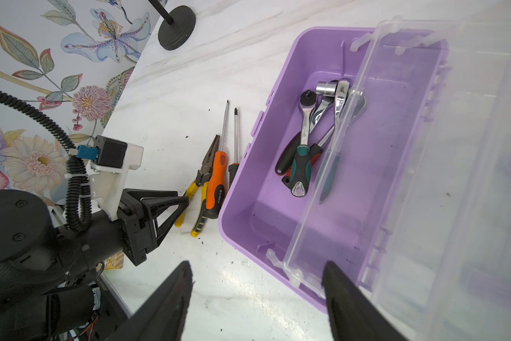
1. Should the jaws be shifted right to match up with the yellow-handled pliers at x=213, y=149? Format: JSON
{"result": false}
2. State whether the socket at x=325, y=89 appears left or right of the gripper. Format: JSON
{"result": "right"}
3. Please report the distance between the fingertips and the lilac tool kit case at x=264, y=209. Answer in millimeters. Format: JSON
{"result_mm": 191}
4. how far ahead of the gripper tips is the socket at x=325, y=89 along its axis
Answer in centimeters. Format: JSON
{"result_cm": 20.6}
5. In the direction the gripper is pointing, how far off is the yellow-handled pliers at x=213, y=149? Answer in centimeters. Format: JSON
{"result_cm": 25.4}
